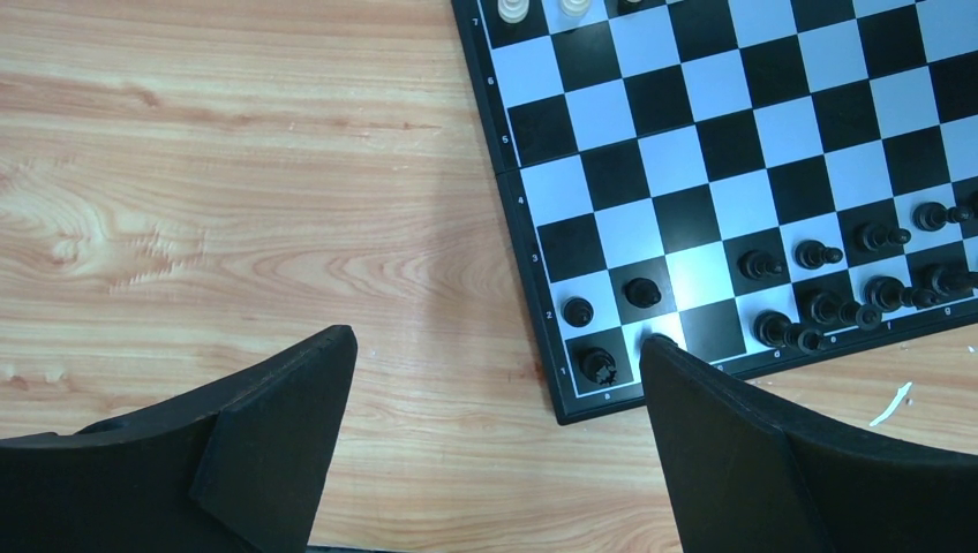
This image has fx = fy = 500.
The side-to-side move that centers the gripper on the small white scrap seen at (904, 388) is 236 mm right.
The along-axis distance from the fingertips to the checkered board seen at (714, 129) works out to 150 mm.
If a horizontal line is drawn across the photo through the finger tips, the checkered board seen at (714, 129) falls above it.
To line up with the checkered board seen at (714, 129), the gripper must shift right.
